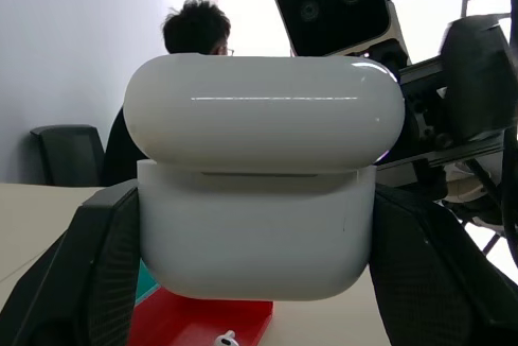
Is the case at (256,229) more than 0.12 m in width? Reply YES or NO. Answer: NO
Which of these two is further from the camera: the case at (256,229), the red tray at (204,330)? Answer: The red tray
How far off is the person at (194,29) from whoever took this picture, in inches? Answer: 42.0 in
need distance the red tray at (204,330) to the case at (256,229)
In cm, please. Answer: 28.0 cm
